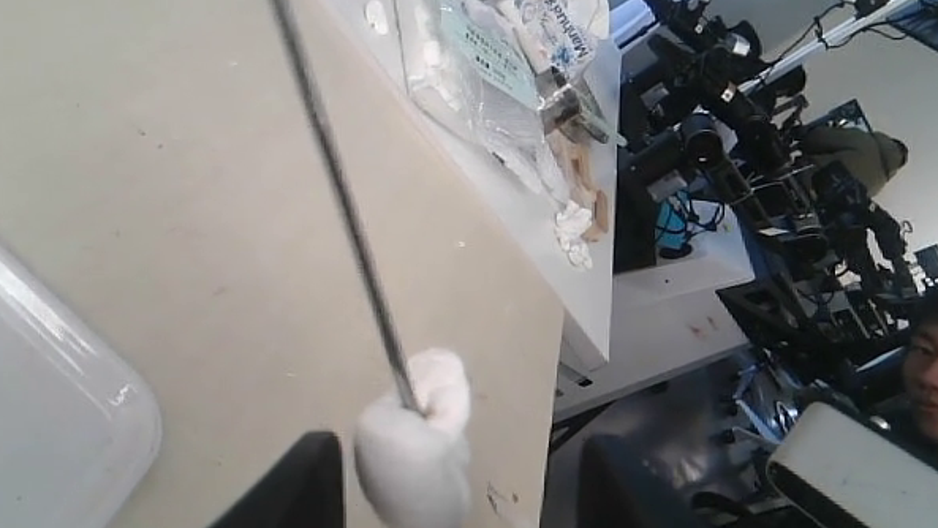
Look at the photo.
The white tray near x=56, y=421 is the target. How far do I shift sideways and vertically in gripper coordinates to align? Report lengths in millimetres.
Left 162 millimetres and down 92 millimetres.
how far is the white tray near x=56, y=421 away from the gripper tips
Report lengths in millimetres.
Approx. 255 millimetres.
